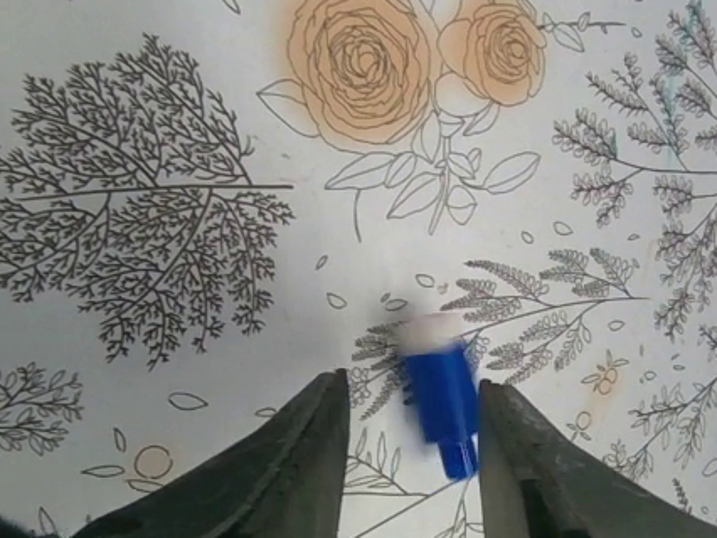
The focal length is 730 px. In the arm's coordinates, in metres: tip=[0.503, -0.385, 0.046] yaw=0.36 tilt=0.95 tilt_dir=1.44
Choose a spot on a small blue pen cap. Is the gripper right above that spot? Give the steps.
Small blue pen cap: at (436, 363)
Spot straight below the gripper: (347, 379)
Offset right in the picture ≈ 0.022 m
Offset up in the picture ≈ 0.004 m
Picture right, in the arm's axes = (cos(yaw), sin(yaw)) = (cos(0.36), sin(0.36)) = (0.936, 0.352)
Picture up, in the arm's axes = (-sin(yaw), cos(yaw)) = (-0.352, 0.936)
Move = offset right × picture right + offset up × picture up = 0.022 × (0.936, 0.352) + 0.004 × (-0.352, 0.936) = (0.019, 0.011) m
New position = tip + move = (0.503, -0.385) + (0.019, 0.011) = (0.522, -0.374) m
Length of the move = √(0.019² + 0.011²) = 0.022 m
Lined up (within 0.02 m)? 0.022 ≥ 0.02, so no
